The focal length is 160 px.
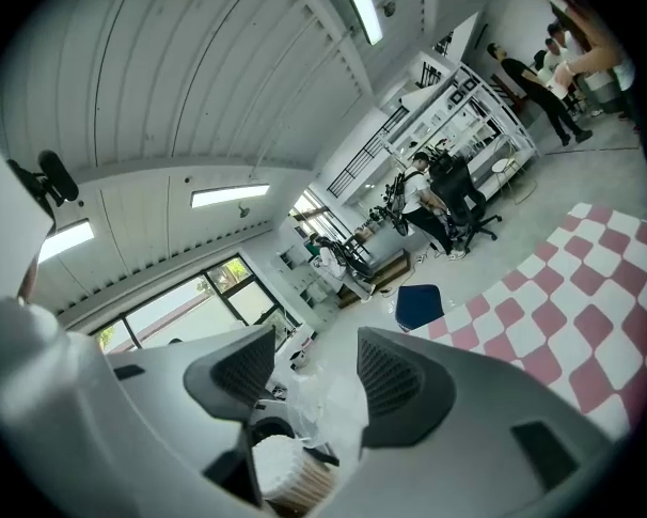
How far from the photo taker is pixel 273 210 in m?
3.906

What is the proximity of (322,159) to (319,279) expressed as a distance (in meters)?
2.622

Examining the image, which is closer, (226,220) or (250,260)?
(226,220)

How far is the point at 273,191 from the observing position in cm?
311.8

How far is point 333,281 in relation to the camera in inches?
150.19

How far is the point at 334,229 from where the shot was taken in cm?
478.3

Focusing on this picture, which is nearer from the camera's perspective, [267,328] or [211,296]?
[267,328]

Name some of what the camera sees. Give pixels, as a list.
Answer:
- lid [303,421]
- swabs [282,468]

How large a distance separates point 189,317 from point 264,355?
130.29 inches

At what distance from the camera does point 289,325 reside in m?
3.377

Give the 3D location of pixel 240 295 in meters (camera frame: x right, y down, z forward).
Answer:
(-1.696, 0.765, 3.053)

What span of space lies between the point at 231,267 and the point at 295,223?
2.389 m

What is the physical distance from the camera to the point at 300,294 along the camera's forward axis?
10.531 feet

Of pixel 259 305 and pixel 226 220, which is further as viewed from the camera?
pixel 259 305

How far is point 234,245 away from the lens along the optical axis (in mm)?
3251

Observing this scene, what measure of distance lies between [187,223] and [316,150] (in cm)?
279.0

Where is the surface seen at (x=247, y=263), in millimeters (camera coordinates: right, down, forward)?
(-1745, 110, 3458)

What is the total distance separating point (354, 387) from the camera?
1463mm
